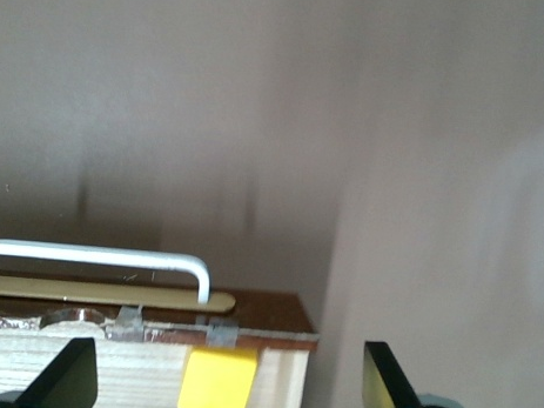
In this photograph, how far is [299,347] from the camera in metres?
0.300

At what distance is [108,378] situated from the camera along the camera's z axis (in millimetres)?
362

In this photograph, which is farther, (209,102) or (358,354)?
(358,354)

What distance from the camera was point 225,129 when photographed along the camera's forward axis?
44.6 cm

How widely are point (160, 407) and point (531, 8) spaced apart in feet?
1.676

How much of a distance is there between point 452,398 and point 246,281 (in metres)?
0.296

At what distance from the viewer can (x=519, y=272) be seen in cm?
52.6

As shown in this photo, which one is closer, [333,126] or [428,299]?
[333,126]

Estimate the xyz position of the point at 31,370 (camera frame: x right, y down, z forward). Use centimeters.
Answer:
(-19.2, 13.2, 36.0)

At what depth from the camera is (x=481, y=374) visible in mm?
555

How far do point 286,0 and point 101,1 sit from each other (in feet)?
0.557

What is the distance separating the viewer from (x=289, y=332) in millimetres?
302

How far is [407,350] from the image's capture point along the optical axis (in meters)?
0.534

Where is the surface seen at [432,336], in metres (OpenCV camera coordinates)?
(0.186, 0.153, 0.533)

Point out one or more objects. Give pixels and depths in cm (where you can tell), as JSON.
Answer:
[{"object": "brown table", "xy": [282, 313], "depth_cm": 33.1}, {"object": "white handle", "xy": [86, 260]}, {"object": "yellow block", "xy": [217, 382], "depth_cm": 33.3}, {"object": "drawer", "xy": [27, 373]}]

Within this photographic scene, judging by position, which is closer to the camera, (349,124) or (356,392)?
(349,124)

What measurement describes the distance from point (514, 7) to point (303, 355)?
392mm

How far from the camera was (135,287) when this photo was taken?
337 millimetres
